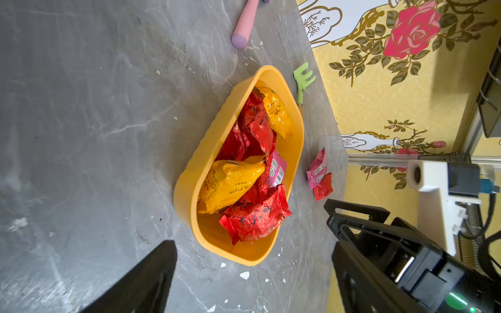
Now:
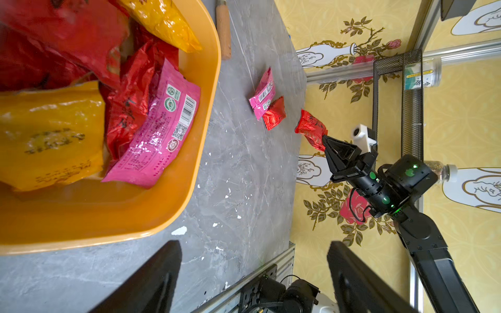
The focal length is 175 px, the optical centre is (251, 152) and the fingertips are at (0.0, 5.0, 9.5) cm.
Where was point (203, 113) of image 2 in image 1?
[287, 181]
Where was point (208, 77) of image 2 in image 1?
[294, 156]
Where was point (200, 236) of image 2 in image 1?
[255, 287]
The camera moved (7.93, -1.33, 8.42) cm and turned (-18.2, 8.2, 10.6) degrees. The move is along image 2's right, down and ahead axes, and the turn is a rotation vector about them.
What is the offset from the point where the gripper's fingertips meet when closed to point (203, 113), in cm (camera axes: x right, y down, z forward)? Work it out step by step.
Match in image 1: (287, 181)
Lens distortion: small
Without the rotation = (287, 181) rotated by (18.2, -8.2, -10.6) degrees = (261, 120)
Parallax in x = 261 - 203 = 58 px
Pixels from centre = 261 - 251 = 10 px
Depth = (focal length · move right - pixels from centre · move ahead) / parallax = (175 · 7.93 - 10 · 8.42) / 58 = (1387.75 - 84.2) / 58 = 1303.55 / 58 = 22.5 cm
Right of the camera ≈ -6.2 cm
Down from the camera ≈ -4.7 cm
Offset = (right, down, depth) - fingertips = (-6.2, -4.7, 22.5) - (0.0, 5.0, 9.5) = (-6.2, -9.7, 13.0) cm
Would closing now pinch that exact spot? no
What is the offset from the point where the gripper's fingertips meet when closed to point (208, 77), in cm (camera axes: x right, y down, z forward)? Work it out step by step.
Match in image 1: (294, 156)
Lens distortion: small
Without the rotation = (294, 156) rotated by (18.2, -8.2, -10.6) degrees = (264, 94)
Parallax in x = 264 - 208 = 56 px
Pixels from centre = 264 - 251 = 13 px
Depth = (focal length · move right - pixels from centre · move ahead) / parallax = (175 · 7.93 - 13 · 8.42) / 56 = (1387.75 - 109.46) / 56 = 1278.29 / 56 = 22.8 cm
Right of the camera ≈ -5.6 cm
Down from the camera ≈ -9.2 cm
Offset = (right, down, depth) - fingertips = (-5.6, -9.2, 22.8) - (0.0, 5.0, 9.5) = (-5.6, -14.2, 13.3) cm
Would closing now pinch that exact spot? no
